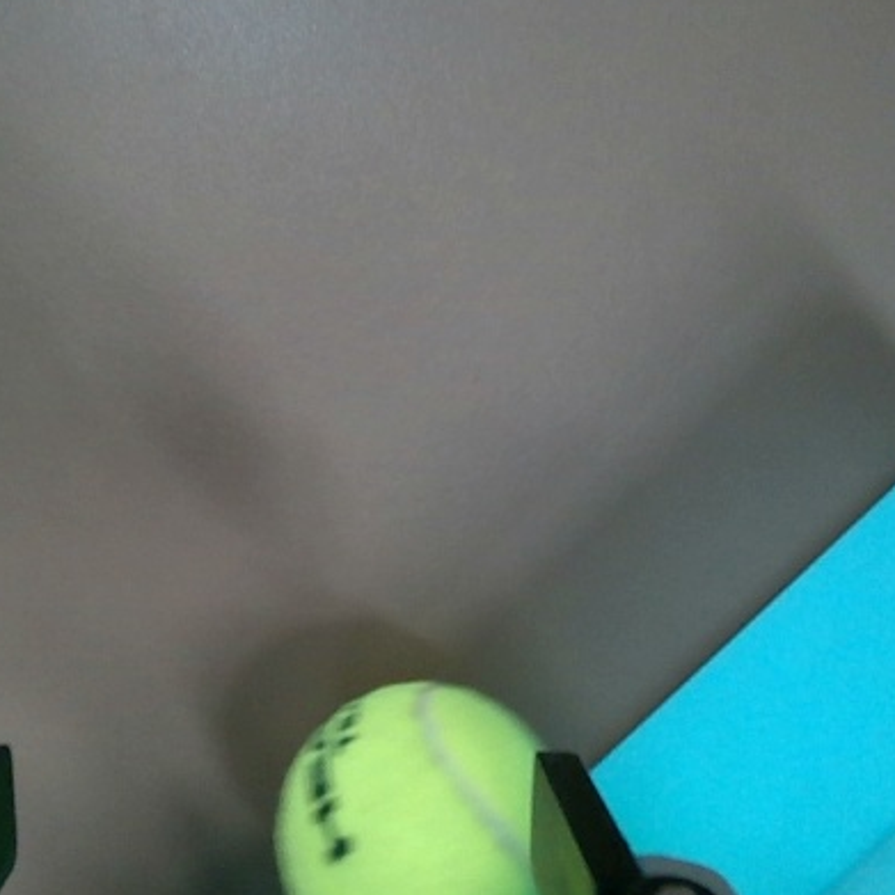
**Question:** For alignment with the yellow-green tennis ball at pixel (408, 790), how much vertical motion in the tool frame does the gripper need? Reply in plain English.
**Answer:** The up/down move of the end effector in its own frame that lines it up with the yellow-green tennis ball at pixel (408, 790) is 0.5 cm down.

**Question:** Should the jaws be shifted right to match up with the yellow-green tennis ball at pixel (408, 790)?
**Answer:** Yes

